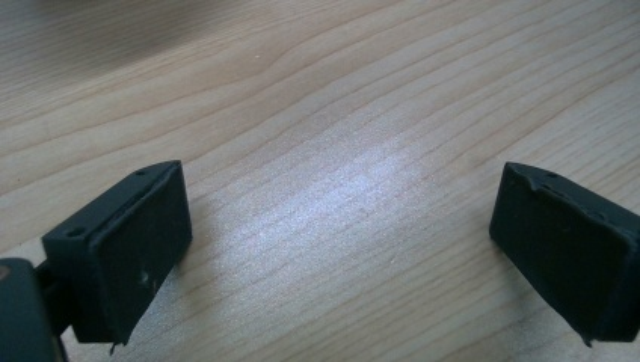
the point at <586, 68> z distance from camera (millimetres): 126
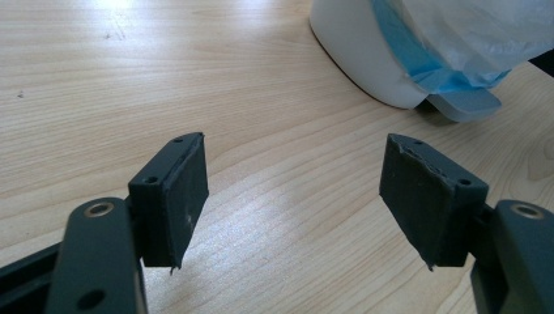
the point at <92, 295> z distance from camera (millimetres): 49
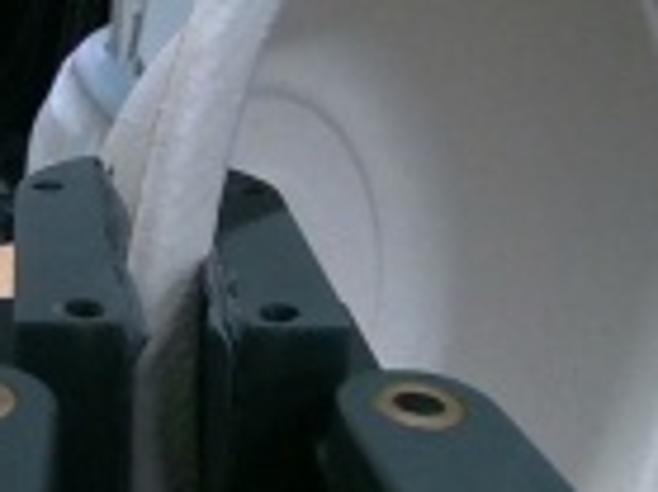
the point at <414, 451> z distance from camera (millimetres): 75
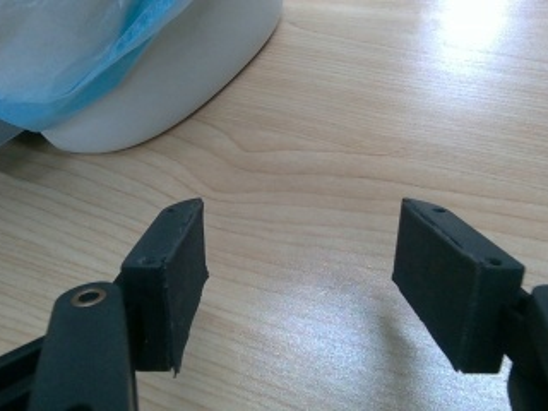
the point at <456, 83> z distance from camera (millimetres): 183
